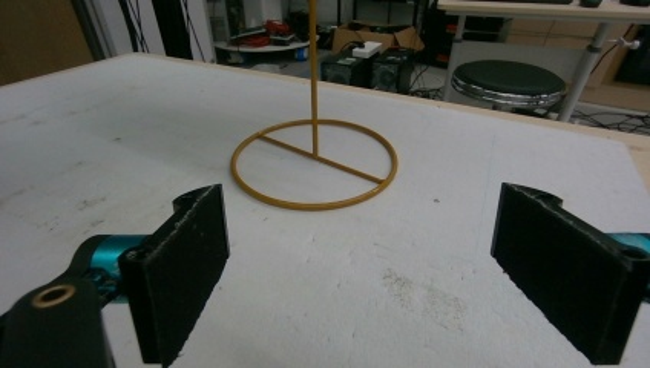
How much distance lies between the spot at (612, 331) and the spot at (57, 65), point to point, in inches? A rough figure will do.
79 inches
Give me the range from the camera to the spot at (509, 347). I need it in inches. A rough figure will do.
7 inches
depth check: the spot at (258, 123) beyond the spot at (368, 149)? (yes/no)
Yes
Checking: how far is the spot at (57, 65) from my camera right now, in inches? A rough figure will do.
59 inches
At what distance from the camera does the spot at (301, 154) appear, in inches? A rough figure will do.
13 inches
